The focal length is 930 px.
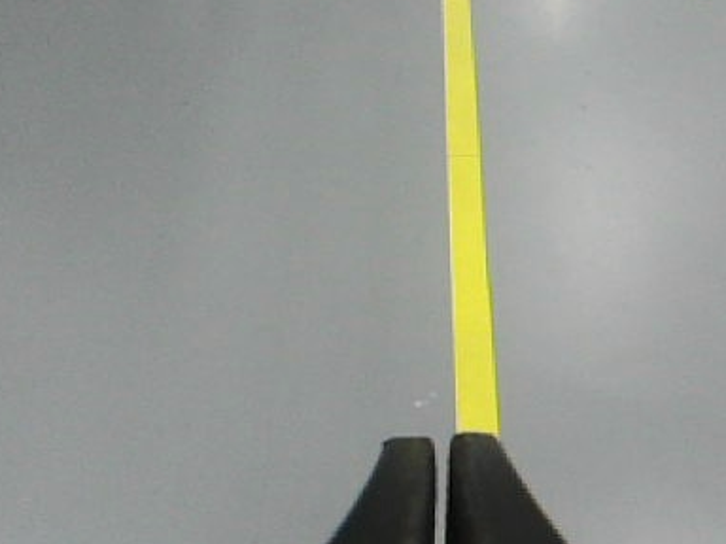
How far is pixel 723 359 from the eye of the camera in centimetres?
128.1

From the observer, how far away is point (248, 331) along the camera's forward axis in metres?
1.319

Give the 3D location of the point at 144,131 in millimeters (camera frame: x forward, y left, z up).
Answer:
(1590, 359, 234)

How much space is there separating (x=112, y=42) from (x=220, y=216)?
49.3 centimetres

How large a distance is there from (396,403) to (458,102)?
63.3 cm

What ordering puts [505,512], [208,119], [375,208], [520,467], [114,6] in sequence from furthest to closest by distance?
1. [114,6]
2. [208,119]
3. [375,208]
4. [520,467]
5. [505,512]

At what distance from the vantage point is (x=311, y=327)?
132.3cm

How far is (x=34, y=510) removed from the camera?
1150 millimetres

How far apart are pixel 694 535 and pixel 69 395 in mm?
811

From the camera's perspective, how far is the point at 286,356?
1.293 metres

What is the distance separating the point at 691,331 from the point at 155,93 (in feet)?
3.208

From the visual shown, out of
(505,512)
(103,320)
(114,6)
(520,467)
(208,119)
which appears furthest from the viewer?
(114,6)

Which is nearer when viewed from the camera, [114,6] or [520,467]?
[520,467]

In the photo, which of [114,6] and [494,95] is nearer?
[494,95]

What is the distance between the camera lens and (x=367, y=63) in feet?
5.621

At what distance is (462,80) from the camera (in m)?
1.683

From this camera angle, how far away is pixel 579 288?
1368mm

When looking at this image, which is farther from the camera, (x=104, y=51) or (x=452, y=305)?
(x=104, y=51)

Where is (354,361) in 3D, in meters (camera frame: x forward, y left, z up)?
(1.286, 0.011, -0.124)

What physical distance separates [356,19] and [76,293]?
0.779 meters

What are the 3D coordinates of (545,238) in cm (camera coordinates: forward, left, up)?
(143.3, -28.4, 5.2)

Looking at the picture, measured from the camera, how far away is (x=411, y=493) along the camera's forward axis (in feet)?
0.321

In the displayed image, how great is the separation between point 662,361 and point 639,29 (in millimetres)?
801
